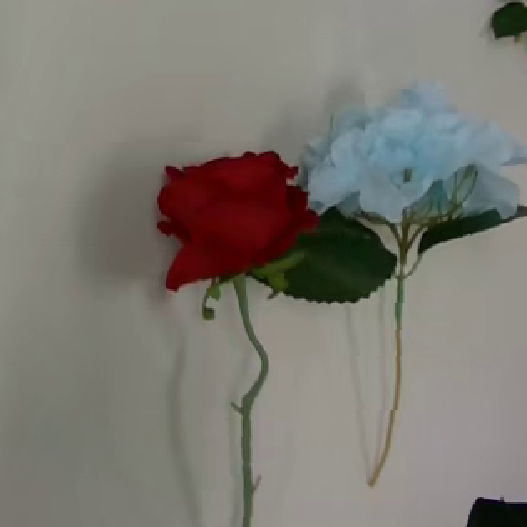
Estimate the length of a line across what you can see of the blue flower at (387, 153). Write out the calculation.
Real size ≈ 13.3 cm
Endpoints: (304, 157), (526, 147)
Apparent size = √((526 − 304)² + (157 − 147)²) = 222 px
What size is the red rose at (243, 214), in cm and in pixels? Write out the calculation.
Real size ≈ 8.3 cm
Endpoints: (163, 230), (307, 203)
Apparent size = √((307 − 163)² + (230 − 203)²) = 147 px
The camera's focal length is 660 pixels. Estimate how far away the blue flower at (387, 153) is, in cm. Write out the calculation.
Depth = focal length × real size ÷ apparent size = 660 × 13.3 ÷ 222 = 39.5 cm
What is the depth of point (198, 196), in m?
0.33
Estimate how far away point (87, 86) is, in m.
0.35
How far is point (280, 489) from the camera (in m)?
0.45
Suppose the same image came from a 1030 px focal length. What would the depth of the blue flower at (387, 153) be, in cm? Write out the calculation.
Depth = focal length × real size ÷ apparent size = 1030 × 13.3 ÷ 222 = 61.7 cm
